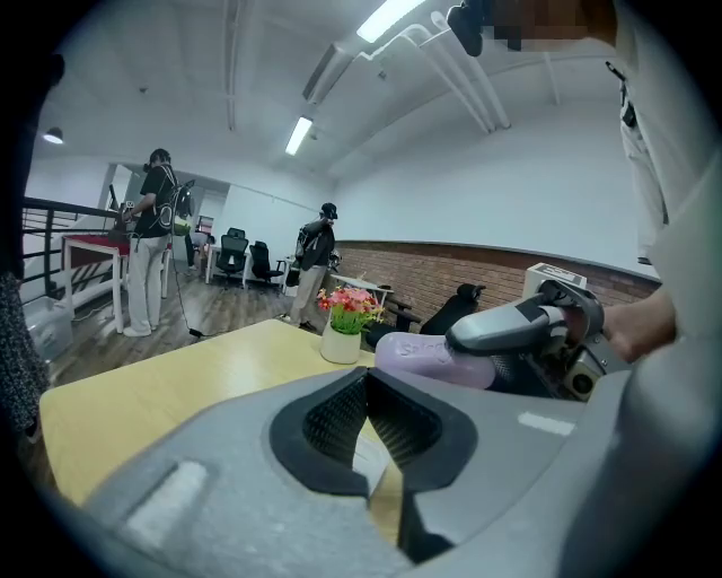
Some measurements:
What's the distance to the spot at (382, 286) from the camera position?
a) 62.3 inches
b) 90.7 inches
b

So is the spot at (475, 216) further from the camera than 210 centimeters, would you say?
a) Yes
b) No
b

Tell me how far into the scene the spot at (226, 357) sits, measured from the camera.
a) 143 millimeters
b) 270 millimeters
b

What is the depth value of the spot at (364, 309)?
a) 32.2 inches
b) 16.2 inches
b

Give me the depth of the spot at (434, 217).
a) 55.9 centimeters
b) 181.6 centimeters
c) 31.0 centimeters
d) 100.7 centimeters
b

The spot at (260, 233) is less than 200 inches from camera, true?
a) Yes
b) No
a

